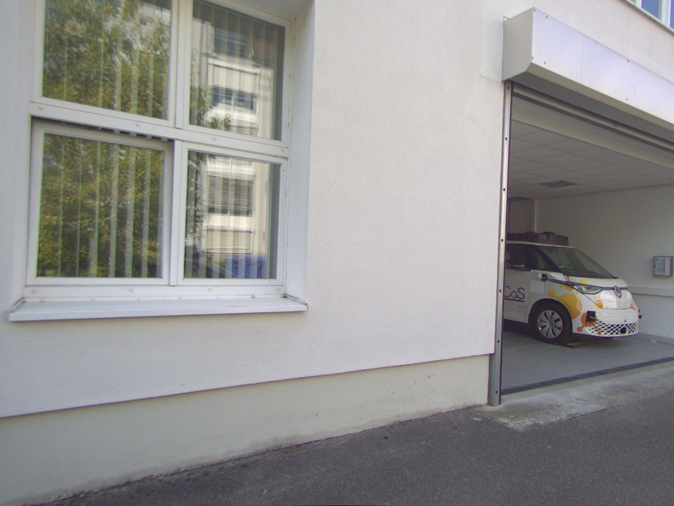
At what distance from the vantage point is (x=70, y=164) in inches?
282

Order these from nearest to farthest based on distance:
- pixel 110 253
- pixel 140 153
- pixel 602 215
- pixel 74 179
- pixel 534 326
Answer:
1. pixel 110 253
2. pixel 140 153
3. pixel 74 179
4. pixel 534 326
5. pixel 602 215

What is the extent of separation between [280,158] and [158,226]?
1.10 meters

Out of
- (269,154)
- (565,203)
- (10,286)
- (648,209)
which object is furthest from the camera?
(565,203)

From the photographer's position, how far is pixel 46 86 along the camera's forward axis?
268 cm

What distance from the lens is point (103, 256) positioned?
2.85 meters

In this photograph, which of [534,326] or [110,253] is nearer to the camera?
[110,253]

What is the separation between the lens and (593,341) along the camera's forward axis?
725 cm

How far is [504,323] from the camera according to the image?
8.78 metres

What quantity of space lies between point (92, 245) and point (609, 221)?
9.87 m

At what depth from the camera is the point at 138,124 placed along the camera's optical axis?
311 centimetres

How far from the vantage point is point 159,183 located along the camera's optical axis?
308cm

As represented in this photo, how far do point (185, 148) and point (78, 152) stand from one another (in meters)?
5.15

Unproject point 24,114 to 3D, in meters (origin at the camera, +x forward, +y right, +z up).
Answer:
(2.72, -2.02, 0.86)

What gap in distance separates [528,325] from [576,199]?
3.38 meters

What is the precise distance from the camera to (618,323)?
745 cm

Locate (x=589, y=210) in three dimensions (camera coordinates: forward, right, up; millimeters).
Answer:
(9426, 5780, 927)

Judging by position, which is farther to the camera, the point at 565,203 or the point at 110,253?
the point at 565,203

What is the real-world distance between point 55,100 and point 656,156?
814 cm

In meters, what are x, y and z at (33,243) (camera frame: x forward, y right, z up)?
(2.66, -1.93, 0.06)

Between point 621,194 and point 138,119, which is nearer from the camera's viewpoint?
point 138,119

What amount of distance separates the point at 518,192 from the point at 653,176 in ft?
10.9

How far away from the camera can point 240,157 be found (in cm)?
367
